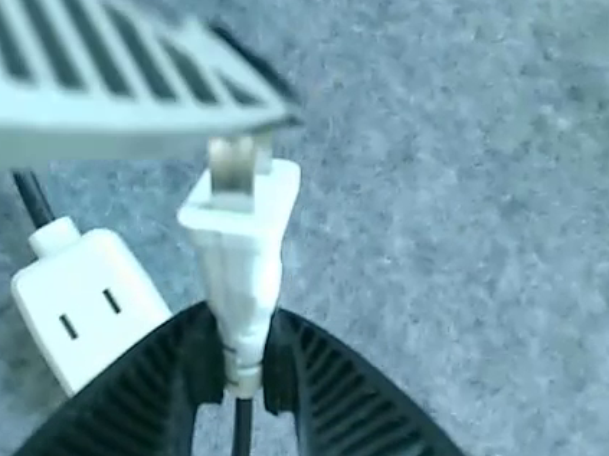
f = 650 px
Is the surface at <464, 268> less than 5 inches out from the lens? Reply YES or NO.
NO
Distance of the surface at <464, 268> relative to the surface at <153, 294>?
about 3.4 inches
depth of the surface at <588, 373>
about 7.5 inches
